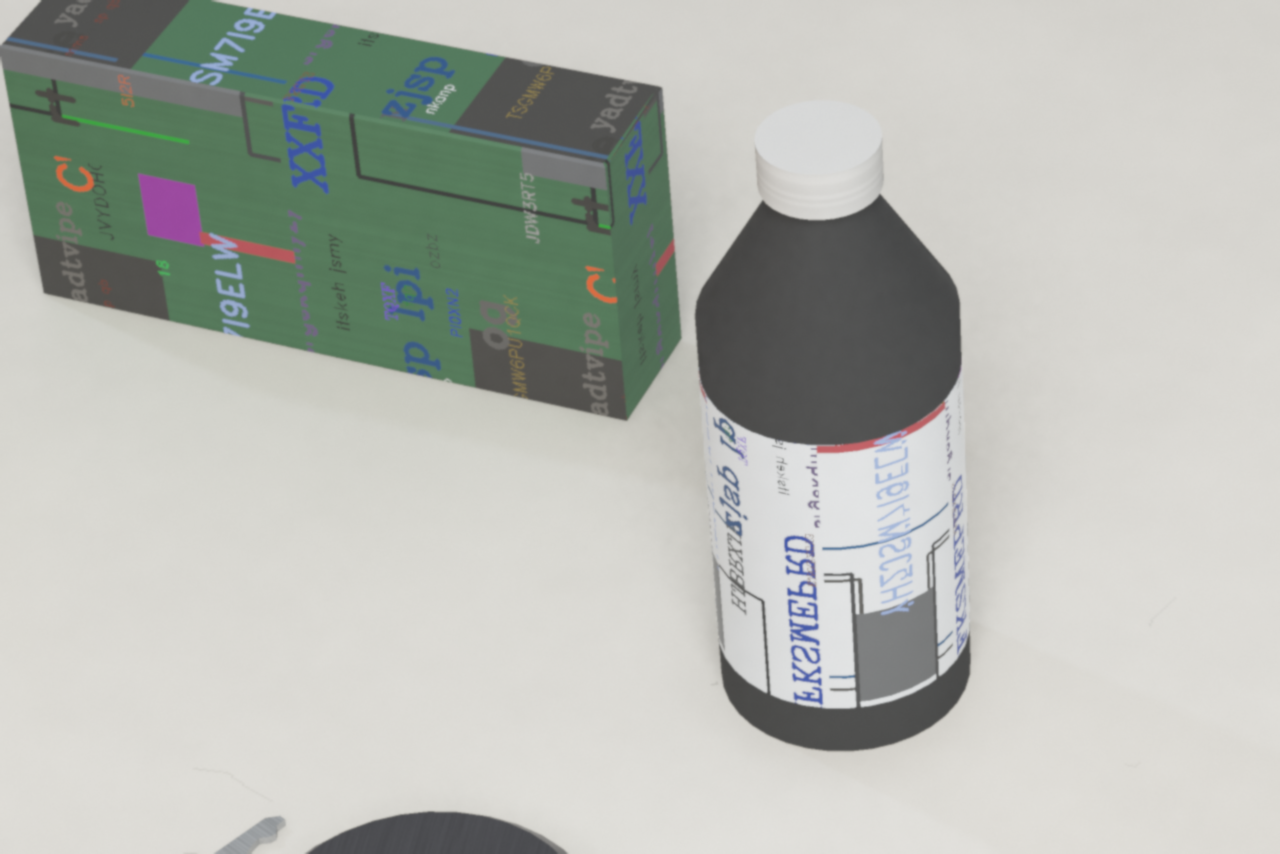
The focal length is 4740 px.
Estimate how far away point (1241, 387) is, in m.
1.297
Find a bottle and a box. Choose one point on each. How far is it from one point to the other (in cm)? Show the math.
Bottle: at (834, 449), depth ≈ 113.2 cm
Box: at (351, 194), depth ≈ 129.1 cm
Offset in the image plane ≈ 14.3 cm
Depth offset = 129.1 - 113.2 = 15.9 cm
Straight-line distance = √(offset in the image plane² + depth offset²) = √(14.3² + 15.9²) = 21.4 cm
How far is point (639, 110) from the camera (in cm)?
126.6
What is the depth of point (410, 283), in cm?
130.3
